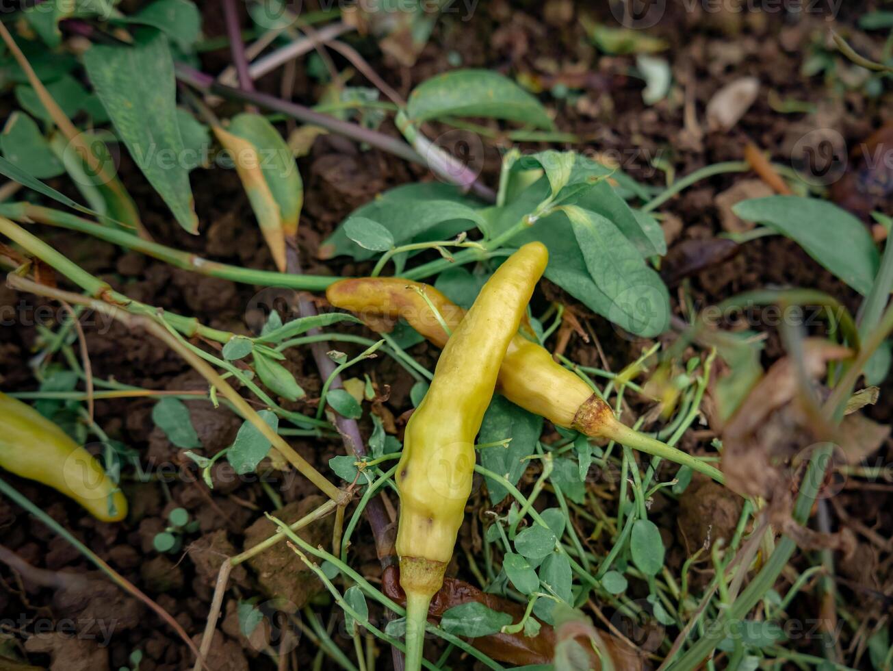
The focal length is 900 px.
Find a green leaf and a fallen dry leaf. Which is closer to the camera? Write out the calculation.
Green leaf: pixel (146, 115), depth ≈ 19.2 cm
Fallen dry leaf: pixel (774, 424), depth ≈ 13.8 cm
Compare the depths: 13.8 < 19.2
Closer: fallen dry leaf
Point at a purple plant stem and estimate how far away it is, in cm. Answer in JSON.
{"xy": [322, 122], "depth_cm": 21.2}
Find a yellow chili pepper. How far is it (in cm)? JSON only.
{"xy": [516, 368], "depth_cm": 16.7}
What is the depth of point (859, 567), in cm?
20.1
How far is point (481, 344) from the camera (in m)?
0.160
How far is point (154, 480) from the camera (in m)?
0.189
